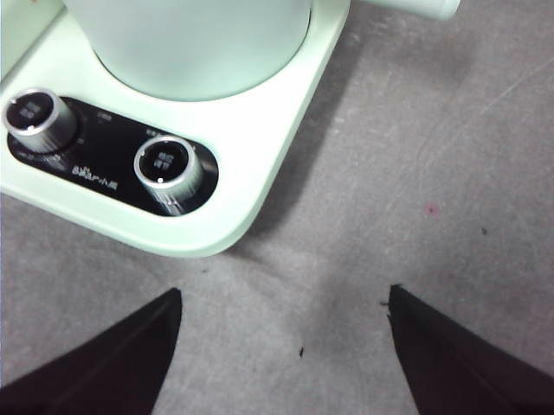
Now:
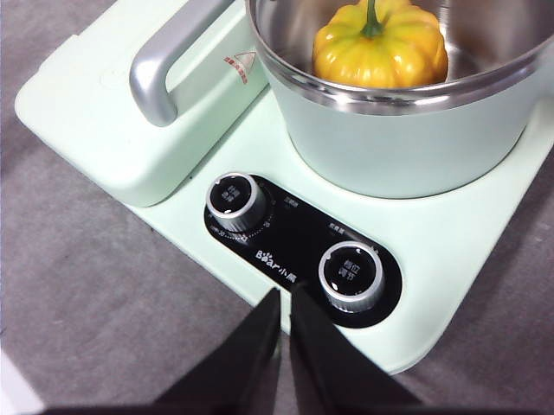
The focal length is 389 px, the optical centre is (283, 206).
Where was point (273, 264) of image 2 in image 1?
[92, 176]
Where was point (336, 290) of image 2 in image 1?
[154, 181]
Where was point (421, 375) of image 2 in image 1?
[255, 256]
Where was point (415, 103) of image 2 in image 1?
out of view
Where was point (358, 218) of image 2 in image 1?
[174, 122]
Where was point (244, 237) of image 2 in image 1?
[57, 157]
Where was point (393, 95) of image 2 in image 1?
out of view
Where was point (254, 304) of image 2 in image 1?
[80, 221]
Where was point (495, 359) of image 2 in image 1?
[312, 229]
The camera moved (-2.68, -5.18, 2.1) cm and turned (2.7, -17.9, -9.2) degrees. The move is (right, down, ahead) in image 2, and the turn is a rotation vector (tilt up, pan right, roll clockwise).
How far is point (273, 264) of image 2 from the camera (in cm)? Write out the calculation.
In image 1: (92, 176)
Lens distortion: small
With the camera's turn undone = (92, 176) rotated by (-2.7, 17.9, 9.2) degrees = (232, 178)
Disparity in y = 178 − 264 = -86 px
Pixels from centre = 178 − 206 = -28 px
Depth = (focal length × move down − pixels from centre × move ahead) / disparity = (389 × (-5.18) − (-28) × 2.1) / (-86) = (-2015.02 − (-58.8)) / (-86) = -1956.22 / (-86) = 22.7 cm
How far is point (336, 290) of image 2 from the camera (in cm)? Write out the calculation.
In image 1: (154, 181)
Lens distortion: small
With the camera's turn undone = (154, 181) rotated by (-2.7, 17.9, 9.2) degrees = (284, 190)
Disparity in y = 190 − 290 = -100 px
Pixels from centre = 190 − 206 = -16 px
Depth = (focal length × move down − pixels from centre × move ahead) / disparity = (389 × (-5.18) − (-16) × 2.1) / (-100) = (-2015.02 − (-33.6)) / (-100) = -1981.42 / (-100) = 19.8 cm
